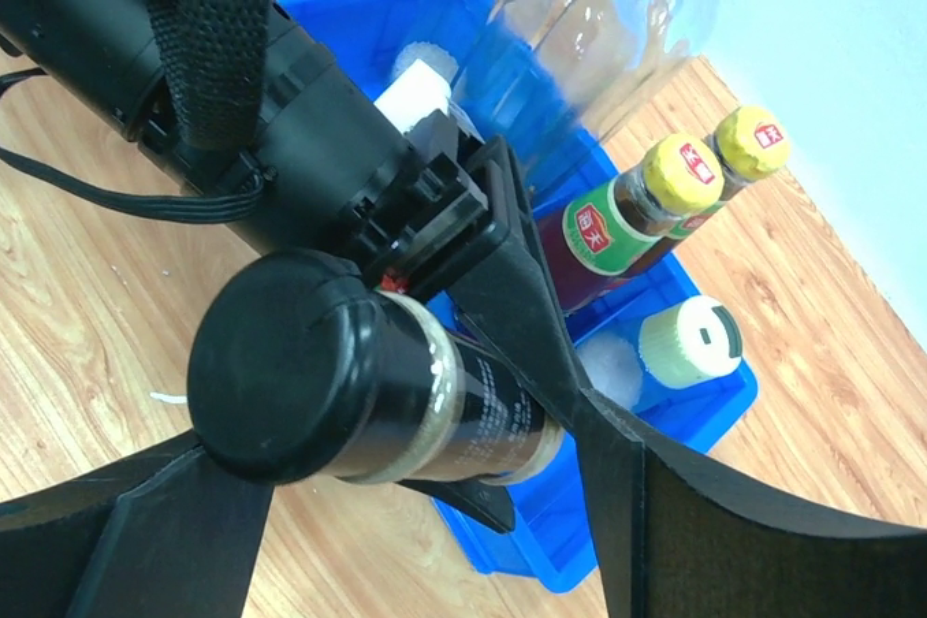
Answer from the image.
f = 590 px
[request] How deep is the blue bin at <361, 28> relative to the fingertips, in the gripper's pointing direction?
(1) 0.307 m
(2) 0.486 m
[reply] 1
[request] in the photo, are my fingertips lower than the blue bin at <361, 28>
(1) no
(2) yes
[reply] 2
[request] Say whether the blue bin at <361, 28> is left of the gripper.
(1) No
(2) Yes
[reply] 2
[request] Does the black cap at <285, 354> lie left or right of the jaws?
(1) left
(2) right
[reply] 1
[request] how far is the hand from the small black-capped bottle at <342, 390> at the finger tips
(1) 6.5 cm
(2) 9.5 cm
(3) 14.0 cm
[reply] 1
